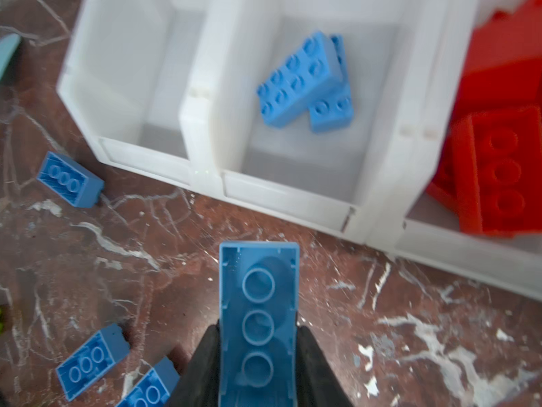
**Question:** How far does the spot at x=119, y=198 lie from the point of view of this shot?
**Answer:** 23.7 cm.

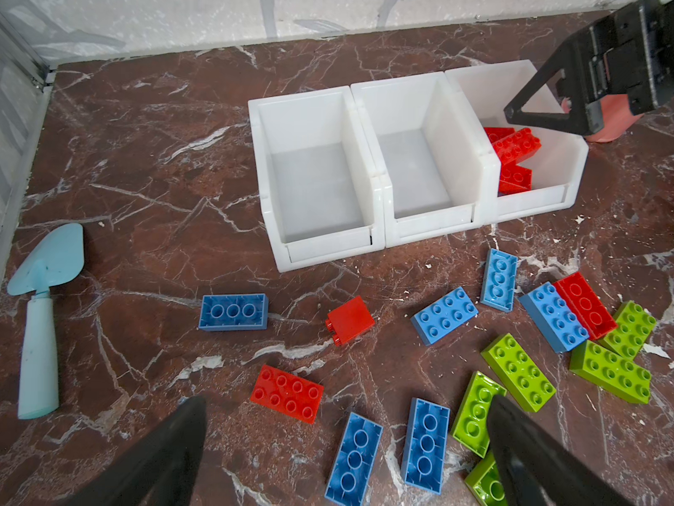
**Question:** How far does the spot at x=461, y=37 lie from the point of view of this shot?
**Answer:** 49.7 cm.

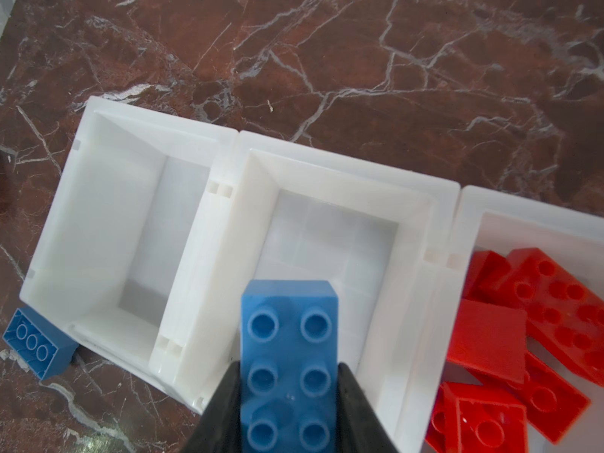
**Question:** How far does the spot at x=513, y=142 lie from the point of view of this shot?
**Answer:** 20.0 cm.

